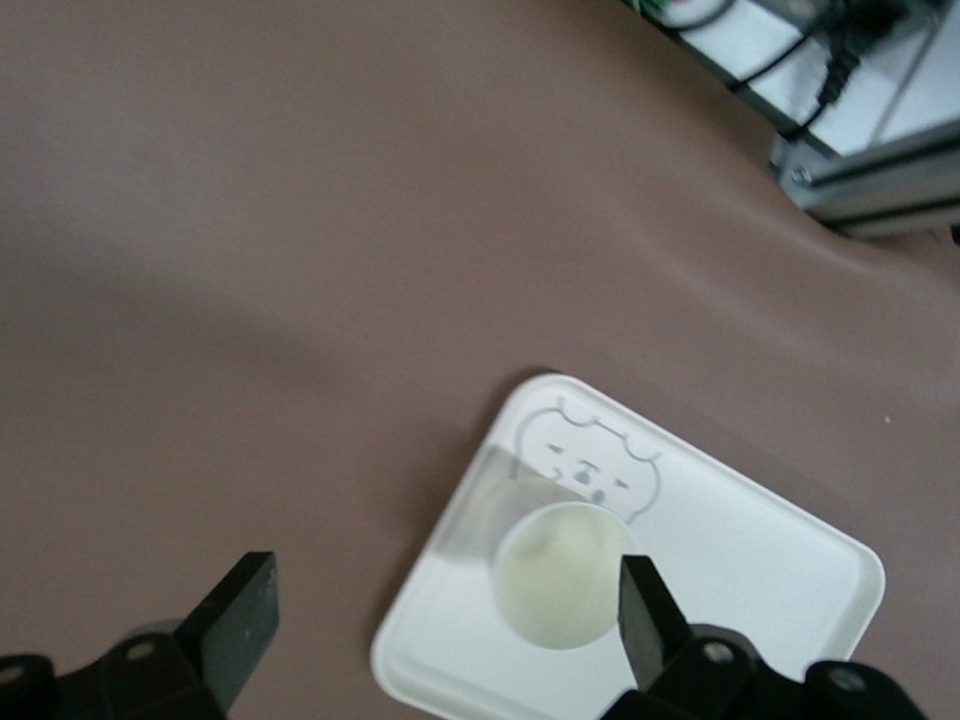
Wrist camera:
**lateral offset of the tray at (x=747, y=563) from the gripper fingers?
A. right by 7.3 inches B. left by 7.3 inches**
A. right by 7.3 inches

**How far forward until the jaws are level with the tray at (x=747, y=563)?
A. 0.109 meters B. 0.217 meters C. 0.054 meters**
B. 0.217 meters

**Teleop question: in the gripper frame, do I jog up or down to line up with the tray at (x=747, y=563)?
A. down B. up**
A. down

